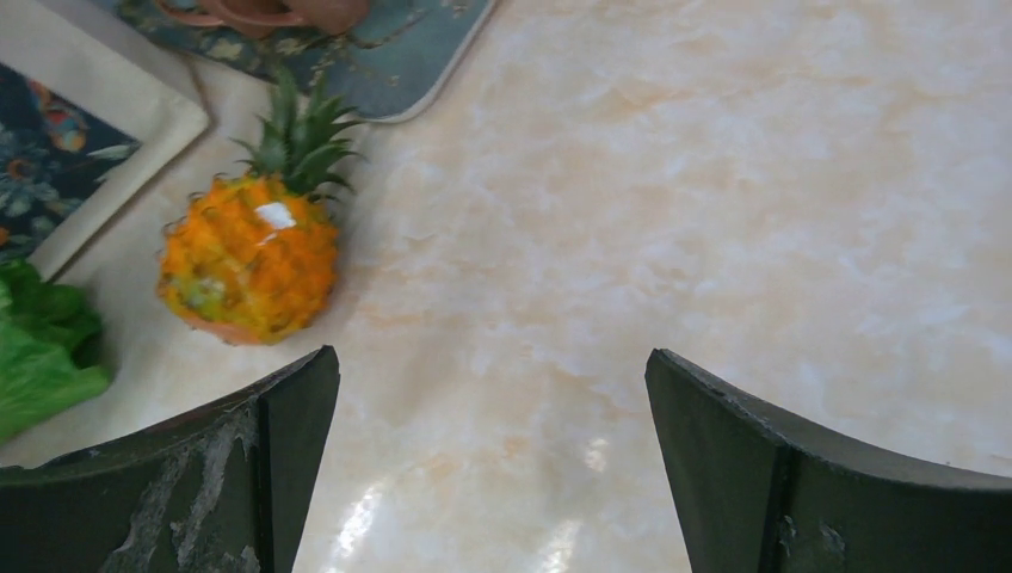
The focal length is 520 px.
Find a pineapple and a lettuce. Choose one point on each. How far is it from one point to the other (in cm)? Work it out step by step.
Pineapple: at (247, 279), depth ≈ 29.2 cm
Lettuce: at (54, 376), depth ≈ 36.8 cm
Difference in the image plane ≈ 19.2 cm
Depth difference = 36.8 - 29.2 = 7.6 cm
Total distance = √(difference in the image plane² + depth difference²) = √(19.2² + 7.6²) = 20.6 cm
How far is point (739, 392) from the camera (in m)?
0.109
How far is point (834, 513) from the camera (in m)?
0.067
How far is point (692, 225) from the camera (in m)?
0.314
